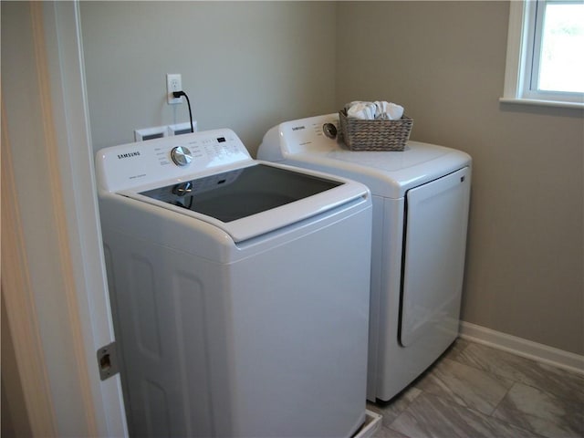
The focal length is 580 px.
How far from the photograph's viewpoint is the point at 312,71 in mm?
2754

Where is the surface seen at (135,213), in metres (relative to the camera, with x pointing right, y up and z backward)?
(-0.44, 0.02, -1.63)

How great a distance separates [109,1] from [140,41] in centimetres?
17

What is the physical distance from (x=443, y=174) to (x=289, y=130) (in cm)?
63

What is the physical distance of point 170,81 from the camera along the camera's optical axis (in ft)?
6.98

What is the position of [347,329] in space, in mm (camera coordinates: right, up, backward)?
(180, -361, -1881)

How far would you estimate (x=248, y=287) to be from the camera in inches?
57.9

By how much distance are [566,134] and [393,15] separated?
916mm

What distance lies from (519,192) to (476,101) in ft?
1.40

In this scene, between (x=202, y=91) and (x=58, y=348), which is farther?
(x=202, y=91)

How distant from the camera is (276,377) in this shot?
1637 mm

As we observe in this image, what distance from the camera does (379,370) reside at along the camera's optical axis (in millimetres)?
2211

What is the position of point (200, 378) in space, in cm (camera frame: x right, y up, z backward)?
(-25, -44, -160)

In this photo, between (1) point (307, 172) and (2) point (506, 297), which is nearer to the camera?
(1) point (307, 172)

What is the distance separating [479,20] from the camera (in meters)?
2.38

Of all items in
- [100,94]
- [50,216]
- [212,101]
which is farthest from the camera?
[212,101]

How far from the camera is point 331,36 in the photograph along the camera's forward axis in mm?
2820

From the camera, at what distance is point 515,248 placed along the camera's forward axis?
8.28 feet

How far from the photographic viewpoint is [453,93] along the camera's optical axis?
253 centimetres

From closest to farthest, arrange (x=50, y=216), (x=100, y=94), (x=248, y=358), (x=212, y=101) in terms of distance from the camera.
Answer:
(x=50, y=216)
(x=248, y=358)
(x=100, y=94)
(x=212, y=101)

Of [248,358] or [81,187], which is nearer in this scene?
[81,187]

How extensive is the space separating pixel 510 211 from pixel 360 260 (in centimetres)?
97

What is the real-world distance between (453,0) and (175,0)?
1.16 metres
